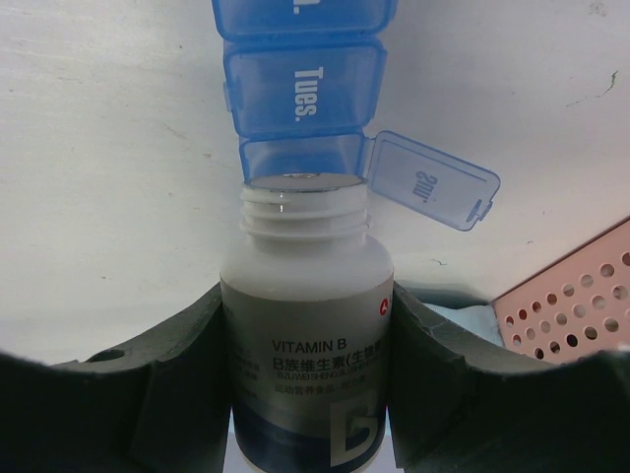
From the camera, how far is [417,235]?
0.215m

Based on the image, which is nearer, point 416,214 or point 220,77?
point 220,77

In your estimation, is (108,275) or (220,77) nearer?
(220,77)

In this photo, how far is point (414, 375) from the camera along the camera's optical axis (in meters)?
0.089

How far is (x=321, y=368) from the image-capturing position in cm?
9.9

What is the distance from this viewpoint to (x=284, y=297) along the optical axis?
9.5cm

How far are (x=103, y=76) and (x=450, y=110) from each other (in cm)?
11.4

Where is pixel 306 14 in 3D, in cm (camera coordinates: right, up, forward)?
(-0.2, 4.7, 8.1)

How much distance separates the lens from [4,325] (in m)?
0.230

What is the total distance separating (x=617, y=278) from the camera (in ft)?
0.778

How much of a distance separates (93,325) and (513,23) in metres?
0.273

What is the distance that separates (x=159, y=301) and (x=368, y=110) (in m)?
0.184

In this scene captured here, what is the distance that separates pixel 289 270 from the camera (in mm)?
97

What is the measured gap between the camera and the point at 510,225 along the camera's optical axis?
0.222 meters

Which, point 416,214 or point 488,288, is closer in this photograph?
point 416,214

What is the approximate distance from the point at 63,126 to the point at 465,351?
13.1 centimetres

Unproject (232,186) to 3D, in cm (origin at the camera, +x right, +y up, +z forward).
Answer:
(-3.4, 2.1, 15.7)
